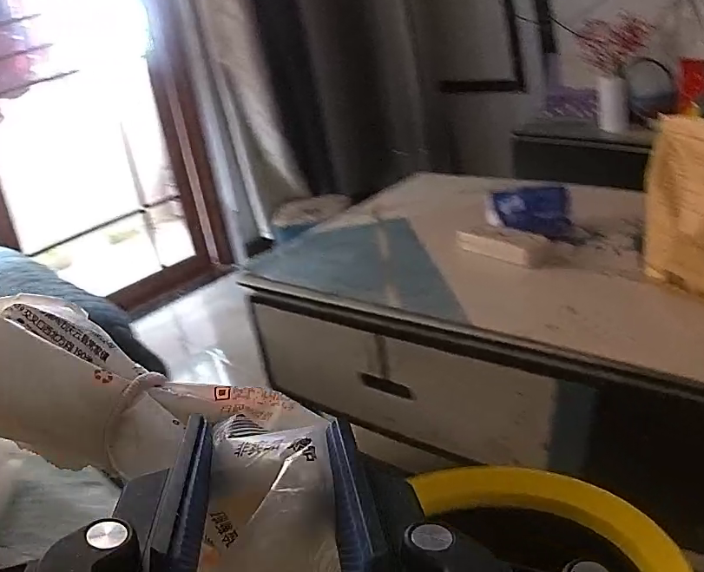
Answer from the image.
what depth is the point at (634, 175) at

It's roughly 159.3 centimetres from the lens.

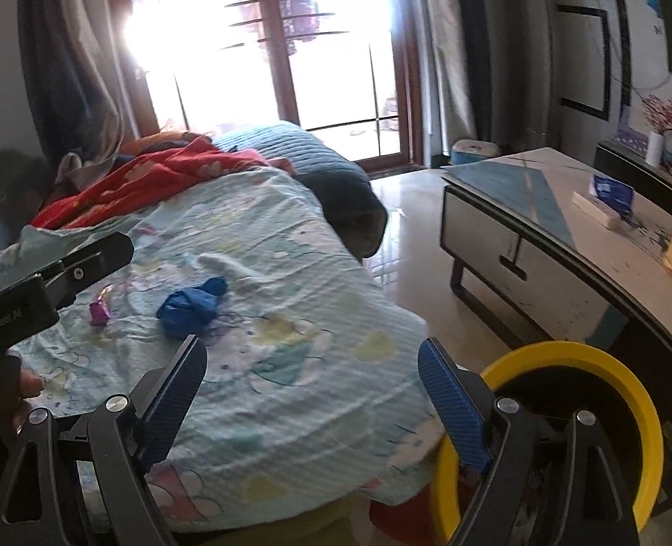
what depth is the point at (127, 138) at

It's roughly 122.7 centimetres from the lens.

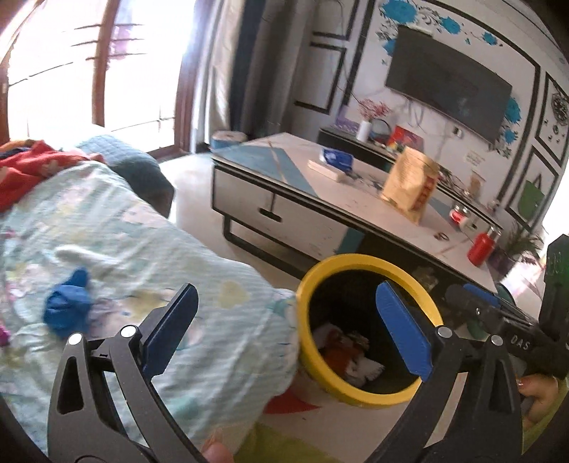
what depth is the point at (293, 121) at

It's roughly 231.5 centimetres from the lens.

